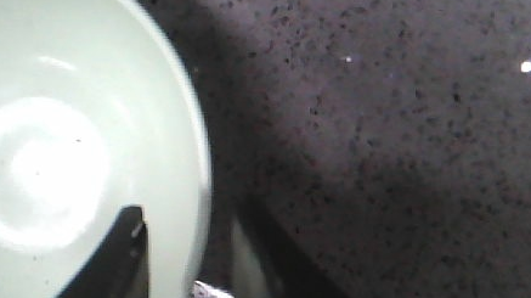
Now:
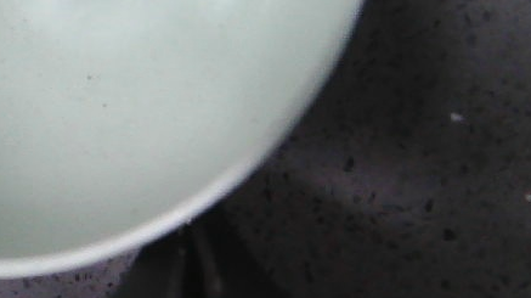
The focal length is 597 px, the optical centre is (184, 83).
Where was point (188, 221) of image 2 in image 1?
on the gripper
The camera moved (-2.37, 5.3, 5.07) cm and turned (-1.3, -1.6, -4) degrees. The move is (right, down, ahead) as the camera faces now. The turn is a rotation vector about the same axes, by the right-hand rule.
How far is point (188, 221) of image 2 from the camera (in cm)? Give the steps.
Same point in image 1: it moves with the camera, so can't triangulate
Estimated depth: about 10.2 cm
